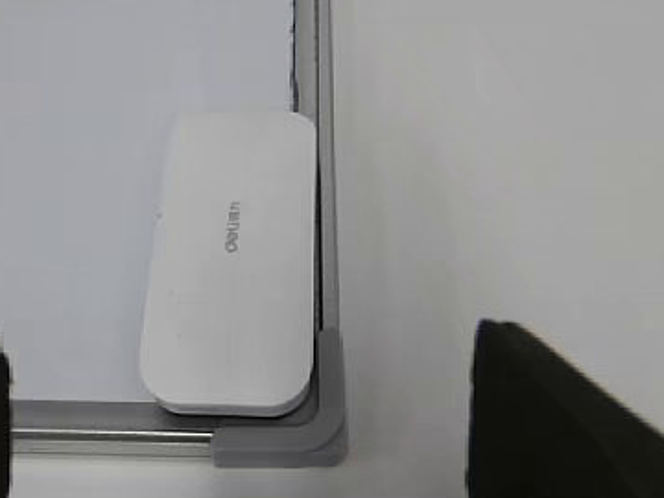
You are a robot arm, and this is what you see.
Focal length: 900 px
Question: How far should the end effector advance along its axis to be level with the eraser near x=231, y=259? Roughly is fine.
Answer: 8 in.

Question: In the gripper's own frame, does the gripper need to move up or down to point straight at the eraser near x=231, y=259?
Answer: Down.

